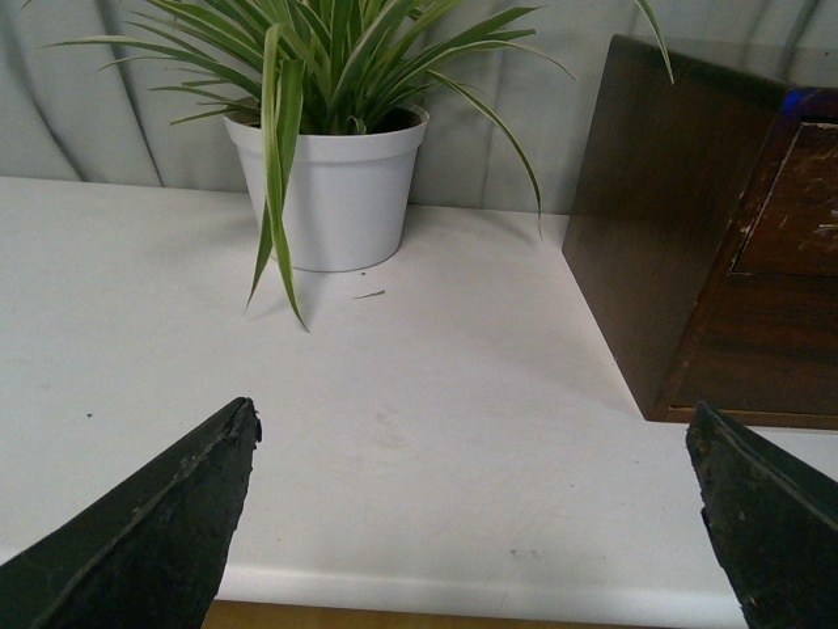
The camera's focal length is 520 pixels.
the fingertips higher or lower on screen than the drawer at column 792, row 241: Lower.
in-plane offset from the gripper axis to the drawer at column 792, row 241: Right 0.189 m / down 0.034 m.
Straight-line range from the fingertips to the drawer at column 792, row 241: 0.264 m.
